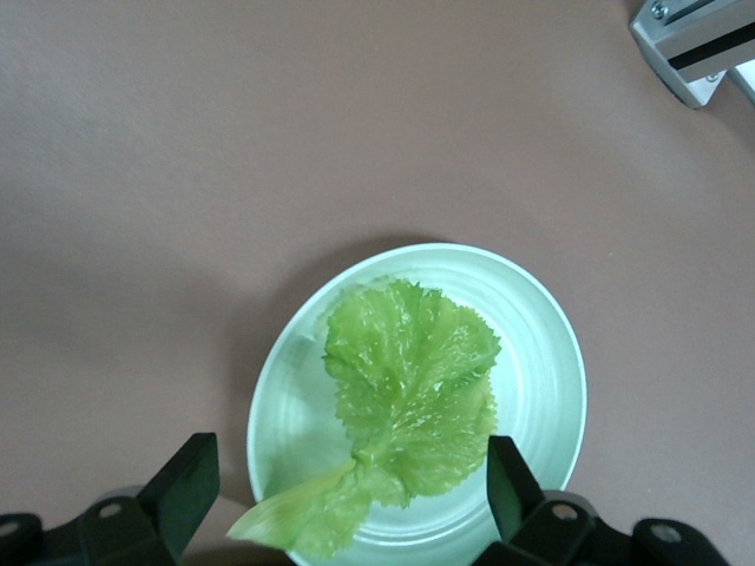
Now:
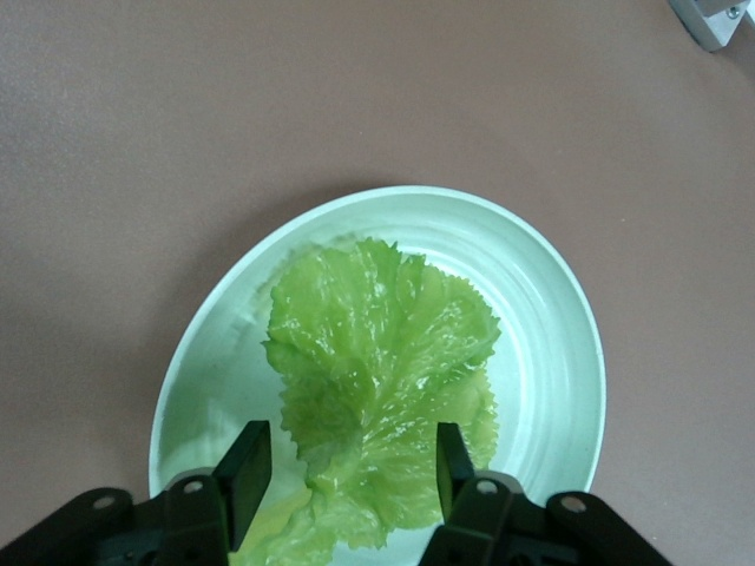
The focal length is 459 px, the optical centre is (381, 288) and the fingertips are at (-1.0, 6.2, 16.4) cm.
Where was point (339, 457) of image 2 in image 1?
[375, 438]
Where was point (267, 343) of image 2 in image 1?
[325, 358]
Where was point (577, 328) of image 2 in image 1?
[564, 345]
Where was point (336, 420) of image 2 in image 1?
[373, 412]
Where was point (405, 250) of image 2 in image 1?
[426, 286]
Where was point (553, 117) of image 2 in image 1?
[550, 174]
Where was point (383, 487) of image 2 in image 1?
[408, 463]
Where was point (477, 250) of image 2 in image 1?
[483, 285]
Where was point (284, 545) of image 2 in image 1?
[336, 499]
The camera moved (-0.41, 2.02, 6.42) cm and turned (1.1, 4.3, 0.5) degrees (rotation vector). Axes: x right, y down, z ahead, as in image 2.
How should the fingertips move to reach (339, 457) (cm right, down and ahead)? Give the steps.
Same point in image 1: (375, 438)
Lens distortion: small
Corrected for the turn = (375, 438) rotated by (-1.1, -4.3, -0.5) degrees = (342, 449)
Disparity in y = 449 - 457 = -8 px, too small to triangulate
Depth ≈ 15.7 cm
Right of the camera = (x - centre x) * depth / focal length = (339 - 381) * 15.7 / 459 = -1.4 cm
Down from the camera = (y - centre y) * depth / focal length = (457 - 288) * 15.7 / 459 = 5.8 cm
From the fingertips = (right, down, depth) - fingertips = (-1.4, 5.8, 15.7) - (-1.0, 6.2, 16.4) = (-0.4, -0.4, -0.7) cm
Between the fingers? yes
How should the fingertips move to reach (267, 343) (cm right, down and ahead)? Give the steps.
Same point in image 1: (325, 358)
Lens distortion: small
Corrected for the turn = (325, 358) rotated by (-1.1, -4.3, -0.5) degrees = (290, 369)
Disparity in y = 369 - 343 = 26 px
Pixels from centre = 369 - 288 = 81 px
Depth = (focal length * move down - pixels from centre * move ahead) / disparity = (459 * 2.02 - 81 * 6.42) / 26 = (927.18 - 520.02) / 26 = 407.16 / 26 = 15.7 cm
Right of the camera = (x - centre x) * depth / focal length = (267 - 381) * 15.7 / 459 = -3.9 cm
Down from the camera = (y - centre y) * depth / focal length = (343 - 288) * 15.7 / 459 = 1.9 cm
From the fingertips = (right, down, depth) - fingertips = (-3.9, 1.9, 15.7) - (-1.0, 6.2, 16.4) = (-2.9, -4.3, -0.7) cm
Between the fingers? no
